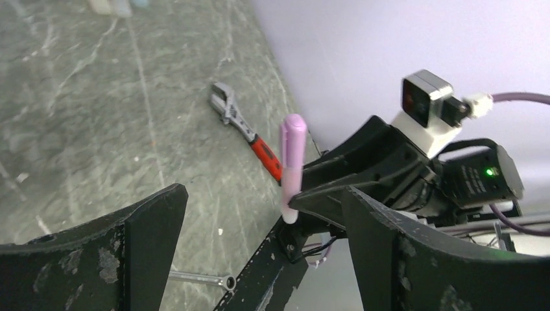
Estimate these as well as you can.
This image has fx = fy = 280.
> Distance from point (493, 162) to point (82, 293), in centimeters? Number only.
32.1
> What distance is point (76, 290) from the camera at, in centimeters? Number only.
6.7
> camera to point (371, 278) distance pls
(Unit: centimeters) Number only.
10.2
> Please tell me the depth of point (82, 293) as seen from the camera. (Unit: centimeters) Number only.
7.0
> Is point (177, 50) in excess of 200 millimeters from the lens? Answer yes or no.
Yes
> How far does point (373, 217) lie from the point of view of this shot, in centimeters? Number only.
10.0
